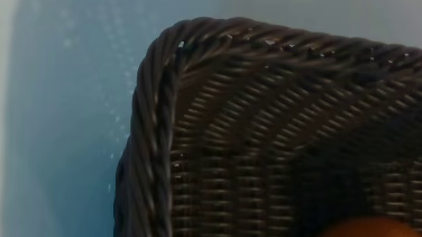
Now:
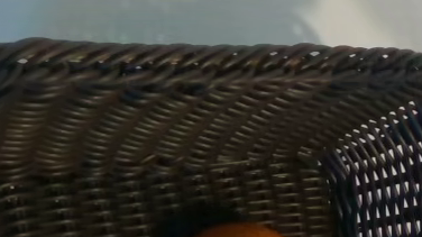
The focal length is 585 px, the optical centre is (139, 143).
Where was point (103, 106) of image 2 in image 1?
[281, 86]
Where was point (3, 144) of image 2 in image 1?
[187, 112]
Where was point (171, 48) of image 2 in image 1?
[351, 41]
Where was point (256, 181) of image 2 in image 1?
[395, 184]
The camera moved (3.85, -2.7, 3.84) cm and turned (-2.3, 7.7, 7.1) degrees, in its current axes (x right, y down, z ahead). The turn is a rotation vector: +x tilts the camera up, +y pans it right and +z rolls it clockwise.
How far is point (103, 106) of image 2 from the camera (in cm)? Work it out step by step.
Match in image 1: (281, 86)
Lens distortion: small
With the camera's turn undone = (281, 86) rotated by (2.3, -7.7, -7.1) degrees = (191, 52)
Disparity in x = 191 − 103 = 88 px
Pixels from centre = 191 − 139 = 52 px
Depth = (focal length × move right − pixels from centre × move ahead) / disparity = (585 × 3.85 − 52 × 3.84) / 88 = (2252.25 − 199.68) / 88 = 2052.57 / 88 = 23.3 cm
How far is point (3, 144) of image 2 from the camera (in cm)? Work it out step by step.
Match in image 1: (187, 112)
Lens distortion: small
With the camera's turn undone = (187, 112) rotated by (2.3, -7.7, -7.1) degrees = (103, 88)
Disparity in x = 103 − 3 = 100 px
Pixels from centre = 103 − 139 = -36 px
Depth = (focal length × move right − pixels from centre × move ahead) / disparity = (585 × 3.85 − (-36) × 3.84) / 100 = (2252.25 − (-138.24)) / 100 = 2390.49 / 100 = 23.9 cm
